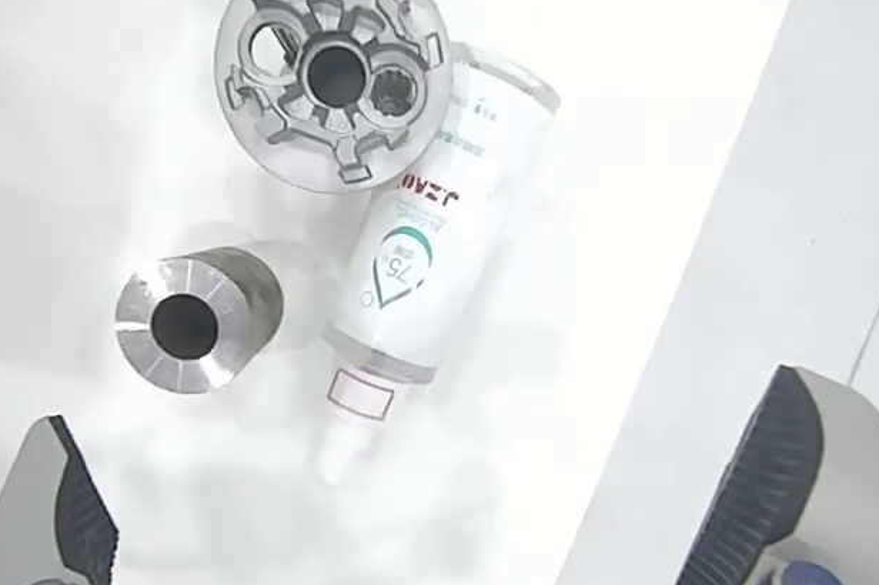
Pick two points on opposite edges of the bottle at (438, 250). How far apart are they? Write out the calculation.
Real span ≈ 3.9 cm
Edge pixels: (365, 217), (483, 271)
Span in pixels = sqrt((483 - 365)^2 + (271 - 217)^2) = 130 px
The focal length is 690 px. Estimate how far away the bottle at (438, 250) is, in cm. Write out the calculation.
Distance from the camera = focal length * real span / span in pixels = 690 * 3.9 / 130 = 20.7 cm
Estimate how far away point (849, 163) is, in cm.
87.3
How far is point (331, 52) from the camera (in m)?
0.168
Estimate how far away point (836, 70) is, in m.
0.850
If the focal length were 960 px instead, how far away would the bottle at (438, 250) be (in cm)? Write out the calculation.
Distance from the camera = focal length * real span / span in pixels = 960 * 3.9 / 130 = 28.8 cm
